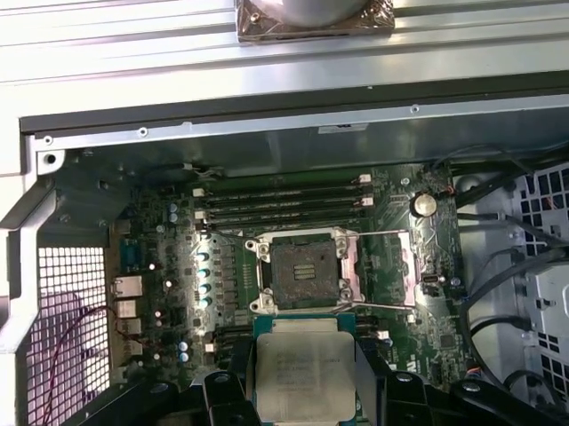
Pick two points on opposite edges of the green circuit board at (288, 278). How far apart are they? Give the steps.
Real size: about 28.3 cm
Endpoints: (143, 280), (462, 276)
Size in pixels = sqrt((462 - 143)^2 + (280 - 276)^2) = 319 px
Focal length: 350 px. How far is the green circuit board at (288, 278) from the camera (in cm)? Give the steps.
Depth = focal length * real size / size in pixels = 350 * 28.3 / 319 = 31.1 cm
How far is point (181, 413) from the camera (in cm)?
9.9
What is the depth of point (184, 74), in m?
0.341
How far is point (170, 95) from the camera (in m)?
0.339
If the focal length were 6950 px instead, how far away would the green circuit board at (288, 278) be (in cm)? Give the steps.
Depth = focal length * real size / size in pixels = 6950 * 28.3 / 319 = 616.6 cm
